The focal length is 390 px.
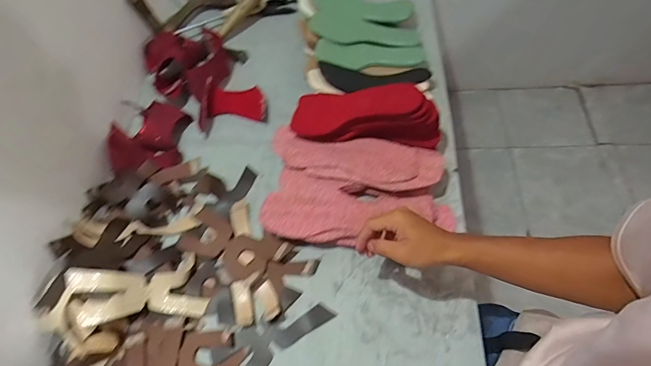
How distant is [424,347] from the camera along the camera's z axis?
594 mm

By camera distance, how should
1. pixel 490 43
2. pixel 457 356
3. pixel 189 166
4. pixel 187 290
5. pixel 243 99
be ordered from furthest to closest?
pixel 490 43 > pixel 243 99 > pixel 189 166 > pixel 187 290 > pixel 457 356

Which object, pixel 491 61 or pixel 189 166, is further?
pixel 491 61

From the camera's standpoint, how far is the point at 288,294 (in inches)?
25.86

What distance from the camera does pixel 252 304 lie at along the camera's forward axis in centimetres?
64.8

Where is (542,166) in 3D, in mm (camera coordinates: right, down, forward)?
(874, -66, 1557)

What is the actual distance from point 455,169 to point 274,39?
0.522 m

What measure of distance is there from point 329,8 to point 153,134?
48.6 cm

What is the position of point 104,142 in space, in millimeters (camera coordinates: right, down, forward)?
(-433, -80, 757)

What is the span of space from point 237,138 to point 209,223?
0.644 ft

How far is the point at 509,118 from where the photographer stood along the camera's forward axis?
5.545 ft

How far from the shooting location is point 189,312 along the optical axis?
63.9 centimetres

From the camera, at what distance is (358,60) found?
844mm

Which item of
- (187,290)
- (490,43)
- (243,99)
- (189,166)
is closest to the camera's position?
(187,290)

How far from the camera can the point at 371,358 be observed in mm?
598

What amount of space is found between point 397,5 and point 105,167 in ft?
2.322

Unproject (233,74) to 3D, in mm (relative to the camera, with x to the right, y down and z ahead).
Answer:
(-216, -256, 911)

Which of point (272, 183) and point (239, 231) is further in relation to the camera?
point (272, 183)

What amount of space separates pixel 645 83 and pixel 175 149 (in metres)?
1.995

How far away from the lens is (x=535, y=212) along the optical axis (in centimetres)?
145.1

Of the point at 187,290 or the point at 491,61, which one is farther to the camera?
the point at 491,61

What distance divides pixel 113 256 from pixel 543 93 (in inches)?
70.94

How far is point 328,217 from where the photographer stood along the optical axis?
0.652m
